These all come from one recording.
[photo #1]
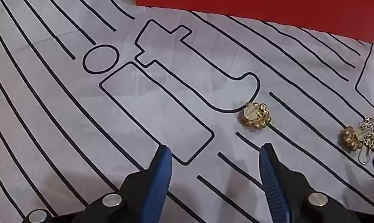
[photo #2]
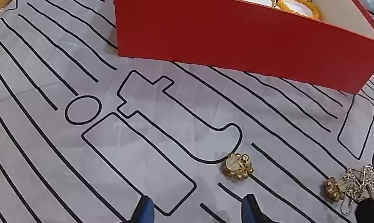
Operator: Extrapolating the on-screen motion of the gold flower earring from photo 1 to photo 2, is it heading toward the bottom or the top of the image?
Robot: the bottom
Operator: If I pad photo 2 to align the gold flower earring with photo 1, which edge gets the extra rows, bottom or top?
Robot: bottom
